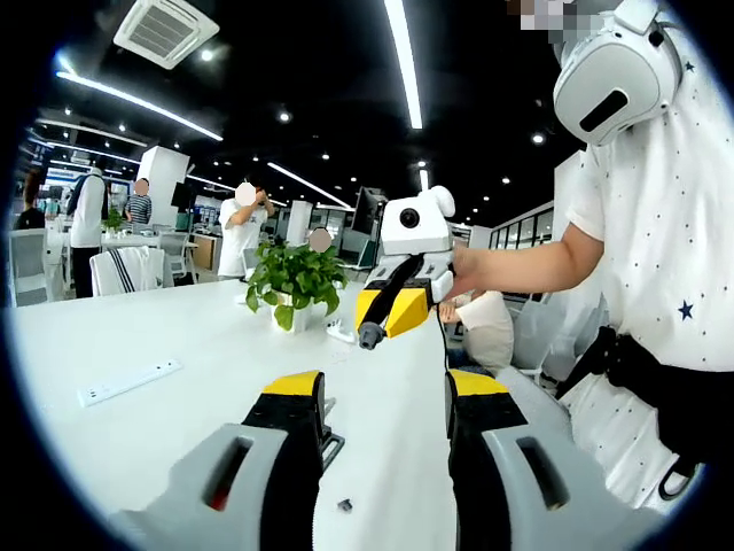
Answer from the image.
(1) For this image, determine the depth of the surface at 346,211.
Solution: 18.8 feet.
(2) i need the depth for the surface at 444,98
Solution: 7.0 feet.
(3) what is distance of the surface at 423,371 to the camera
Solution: 2.1 feet.
